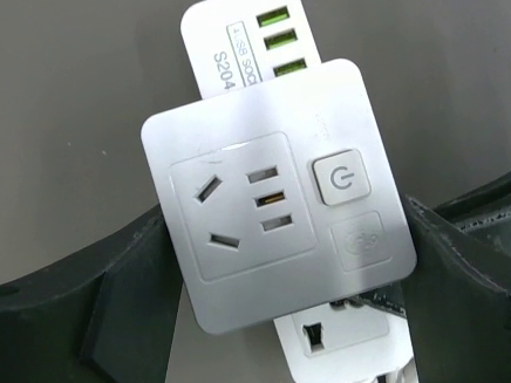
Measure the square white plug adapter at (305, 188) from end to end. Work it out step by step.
Actual span ≈ 5.9 cm
Opposite edges: (170, 231), (388, 163)
Span in the image = √((388 − 170)² + (231 − 163)²) = 228 px
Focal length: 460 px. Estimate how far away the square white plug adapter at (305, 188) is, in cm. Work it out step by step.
Depth = focal length × actual span ÷ span in the image = 460 × 5.9 ÷ 228 = 11.9 cm
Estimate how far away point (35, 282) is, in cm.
8.0
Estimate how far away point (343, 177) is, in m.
0.12
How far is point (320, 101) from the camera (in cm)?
12.0
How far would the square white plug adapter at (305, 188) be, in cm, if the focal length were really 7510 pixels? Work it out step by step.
Depth = focal length × actual span ÷ span in the image = 7510 × 5.9 ÷ 228 = 194.3 cm
